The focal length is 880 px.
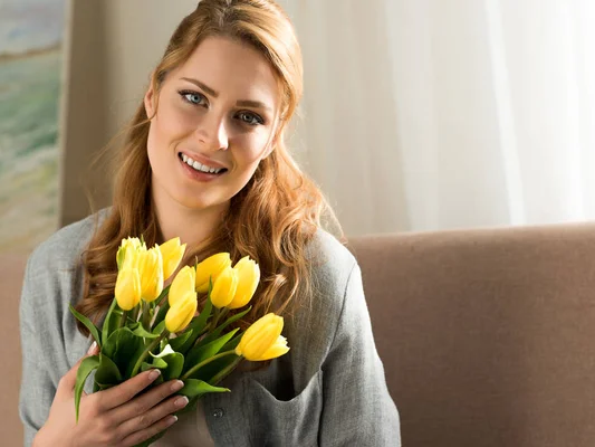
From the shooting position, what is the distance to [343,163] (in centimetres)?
206

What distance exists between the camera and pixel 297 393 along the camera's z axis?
1419mm

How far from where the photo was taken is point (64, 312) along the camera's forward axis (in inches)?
58.0

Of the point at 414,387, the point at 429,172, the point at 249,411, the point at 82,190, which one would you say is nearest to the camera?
the point at 249,411

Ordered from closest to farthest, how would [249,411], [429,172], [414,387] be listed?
1. [249,411]
2. [414,387]
3. [429,172]

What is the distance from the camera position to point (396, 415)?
145 centimetres

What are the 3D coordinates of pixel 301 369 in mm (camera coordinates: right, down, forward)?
(7, 233, 1409)

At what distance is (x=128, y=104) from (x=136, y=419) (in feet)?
4.42

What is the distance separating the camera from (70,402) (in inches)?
47.0

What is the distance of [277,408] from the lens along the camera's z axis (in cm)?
139

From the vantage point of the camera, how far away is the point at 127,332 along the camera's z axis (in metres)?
1.01

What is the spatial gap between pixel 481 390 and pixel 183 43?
2.74ft

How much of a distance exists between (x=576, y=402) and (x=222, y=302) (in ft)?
2.86

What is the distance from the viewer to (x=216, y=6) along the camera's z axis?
137 centimetres

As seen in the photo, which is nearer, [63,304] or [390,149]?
[63,304]

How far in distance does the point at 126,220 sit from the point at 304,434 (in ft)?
1.52

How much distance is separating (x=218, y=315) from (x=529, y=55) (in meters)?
1.13

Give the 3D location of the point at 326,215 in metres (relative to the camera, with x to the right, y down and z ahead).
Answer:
(0.06, -0.02, 1.84)

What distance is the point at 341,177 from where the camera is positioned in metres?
2.06

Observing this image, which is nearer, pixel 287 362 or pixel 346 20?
pixel 287 362

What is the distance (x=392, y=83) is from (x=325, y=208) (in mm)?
559

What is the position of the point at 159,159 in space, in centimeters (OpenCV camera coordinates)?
(-21, -10, 136)

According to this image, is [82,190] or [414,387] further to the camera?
[82,190]
